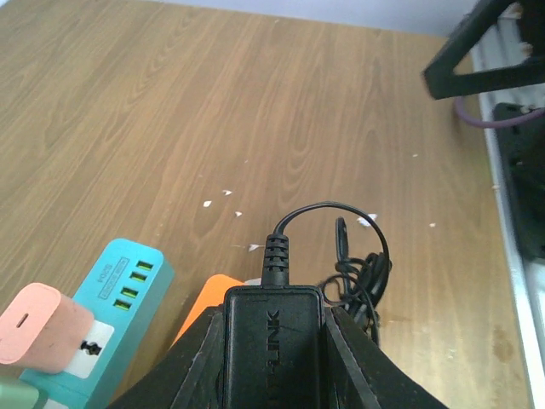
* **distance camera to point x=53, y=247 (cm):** 29.0
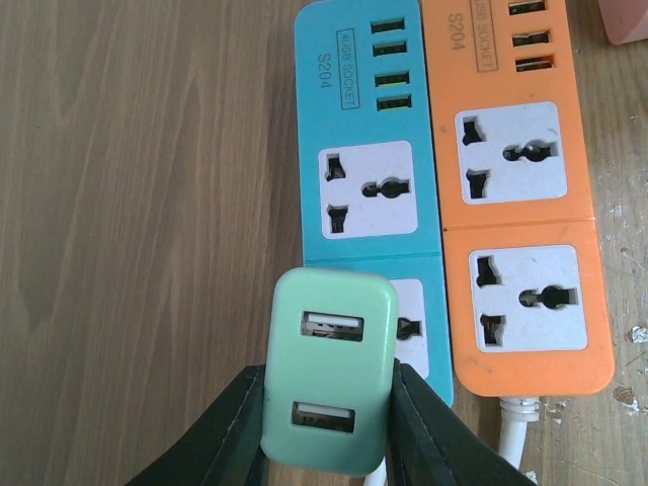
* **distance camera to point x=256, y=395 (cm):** 7.8
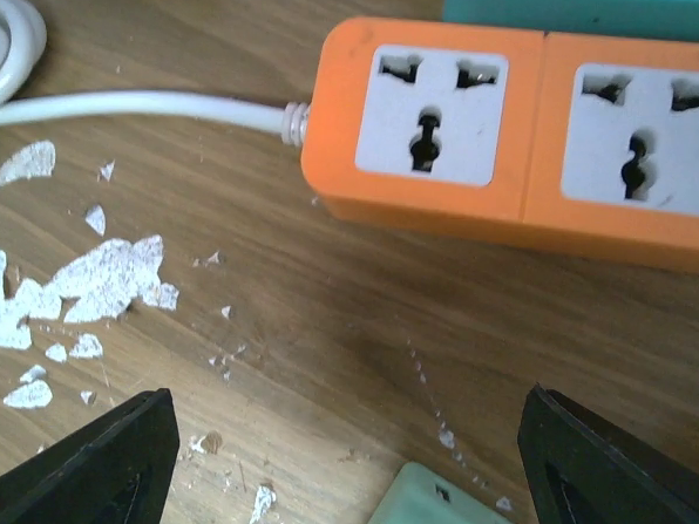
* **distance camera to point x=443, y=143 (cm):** 11.2
